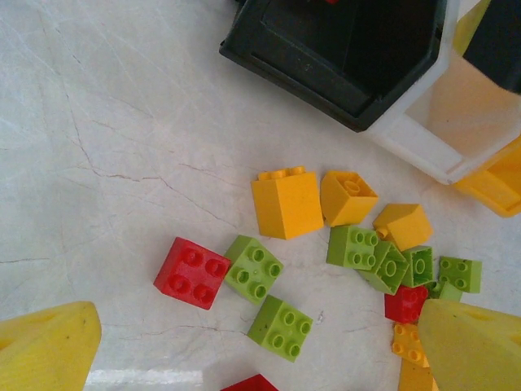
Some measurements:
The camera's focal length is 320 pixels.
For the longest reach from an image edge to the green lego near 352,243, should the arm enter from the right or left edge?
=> left
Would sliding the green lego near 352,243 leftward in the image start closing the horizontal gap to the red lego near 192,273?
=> yes
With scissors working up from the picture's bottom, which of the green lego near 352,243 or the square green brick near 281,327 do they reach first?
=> the square green brick
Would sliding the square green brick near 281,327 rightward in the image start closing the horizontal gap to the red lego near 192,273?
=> no
